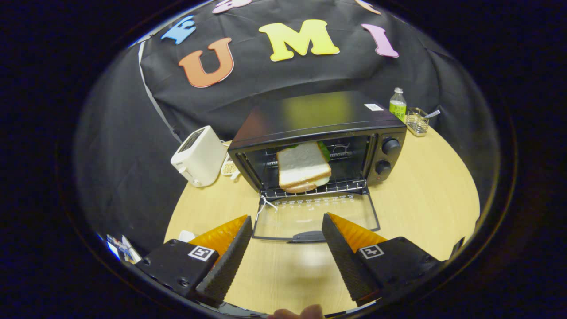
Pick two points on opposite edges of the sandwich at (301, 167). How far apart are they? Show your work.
True span ≈ 9.8 cm
Opposite edges: (278, 171), (327, 163)
Span in pixels = √((327 - 278)² + (171 - 163)²) = 50 px
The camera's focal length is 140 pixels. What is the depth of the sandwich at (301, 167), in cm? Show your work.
Depth = focal length × true span / span in pixels = 140 × 9.8 / 50 = 27.4 cm
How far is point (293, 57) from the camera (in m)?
0.488
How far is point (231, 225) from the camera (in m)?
0.118
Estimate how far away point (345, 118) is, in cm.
22.8
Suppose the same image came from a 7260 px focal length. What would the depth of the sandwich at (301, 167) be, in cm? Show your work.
Depth = focal length × true span / span in pixels = 7260 × 9.8 / 50 = 1423.0 cm
